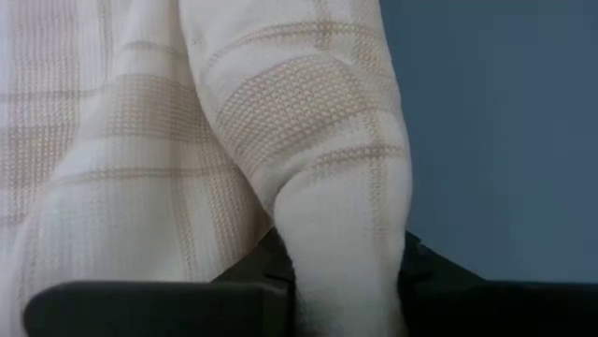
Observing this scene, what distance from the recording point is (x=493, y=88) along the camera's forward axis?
13.3 cm

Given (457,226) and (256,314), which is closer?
(256,314)

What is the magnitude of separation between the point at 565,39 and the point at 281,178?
0.166 meters

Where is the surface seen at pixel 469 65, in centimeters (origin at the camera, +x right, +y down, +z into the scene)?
(7.3, -4.7, 13.1)

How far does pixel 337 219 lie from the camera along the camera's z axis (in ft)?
0.243

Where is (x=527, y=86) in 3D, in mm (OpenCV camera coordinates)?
(104, -39, 138)

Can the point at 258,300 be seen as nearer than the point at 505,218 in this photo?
Yes

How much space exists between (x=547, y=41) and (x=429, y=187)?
10.3 cm

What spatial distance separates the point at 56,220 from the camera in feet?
0.294

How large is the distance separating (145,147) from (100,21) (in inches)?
2.34

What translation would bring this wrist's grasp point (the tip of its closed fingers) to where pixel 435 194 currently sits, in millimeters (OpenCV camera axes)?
(42, -11, 7)

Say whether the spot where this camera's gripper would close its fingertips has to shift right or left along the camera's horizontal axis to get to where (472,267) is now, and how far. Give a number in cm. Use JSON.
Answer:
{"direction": "right", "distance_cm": 5.6}

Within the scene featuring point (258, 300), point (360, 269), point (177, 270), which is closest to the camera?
point (258, 300)

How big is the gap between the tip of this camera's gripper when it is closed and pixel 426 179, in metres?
0.042

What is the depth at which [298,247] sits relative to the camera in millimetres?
71

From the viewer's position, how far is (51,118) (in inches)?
4.21

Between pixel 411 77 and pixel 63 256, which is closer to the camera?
pixel 63 256

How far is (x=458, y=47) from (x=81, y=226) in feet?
0.516

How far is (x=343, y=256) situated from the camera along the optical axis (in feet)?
0.236

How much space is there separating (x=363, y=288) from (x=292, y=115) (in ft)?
0.155

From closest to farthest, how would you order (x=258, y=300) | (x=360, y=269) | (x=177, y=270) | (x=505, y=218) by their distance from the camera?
(x=258, y=300)
(x=360, y=269)
(x=177, y=270)
(x=505, y=218)

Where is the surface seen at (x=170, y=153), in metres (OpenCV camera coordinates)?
(-0.044, -0.006, 0.101)

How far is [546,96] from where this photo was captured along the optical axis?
0.140 metres

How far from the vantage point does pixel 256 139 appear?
8.6 centimetres

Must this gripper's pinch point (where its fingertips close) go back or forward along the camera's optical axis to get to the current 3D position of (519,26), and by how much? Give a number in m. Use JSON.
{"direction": "forward", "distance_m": 0.033}

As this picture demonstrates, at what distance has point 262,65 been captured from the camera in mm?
87

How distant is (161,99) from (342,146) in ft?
0.215
